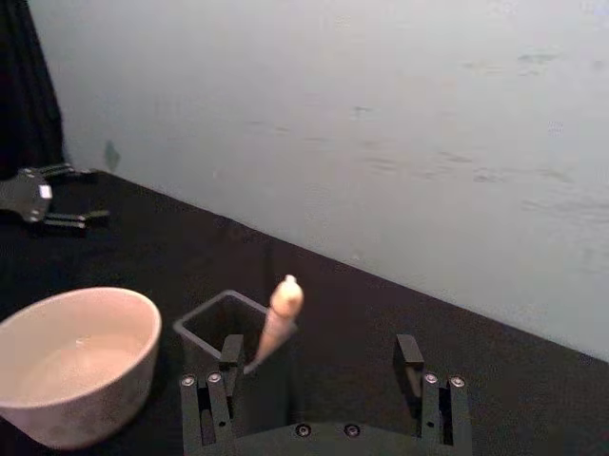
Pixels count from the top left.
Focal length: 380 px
I need the actual distance from the spot at pixel x=18, y=249 to the handle at x=278, y=318, not the on-screen one. In mm, please. A rough figure will do. -> Somewhere around 517mm.
How far is the handle at x=278, y=318 from where the picture was taken, in mm? A rough figure will do. -> Somewhere near 223mm.
please estimate depth for the spot at pixel x=343, y=235
In mm, please. A rough figure will do. -> 544mm, roughly.
Which is closer to the camera if you compare the spot at pixel x=536, y=189 and the spot at pixel x=371, y=187? -> That would be the spot at pixel x=536, y=189.
Does the spot at pixel x=309, y=434 sit beyond the 130mm mark from the camera? Return a boolean. -> false
The spot at pixel x=18, y=249 or the spot at pixel x=451, y=251: which one is farther away from the camera? -> The spot at pixel x=18, y=249 is more distant.
From the camera, how far is the spot at pixel x=334, y=255, in mm? A rough figure will do. -> 566mm or so.
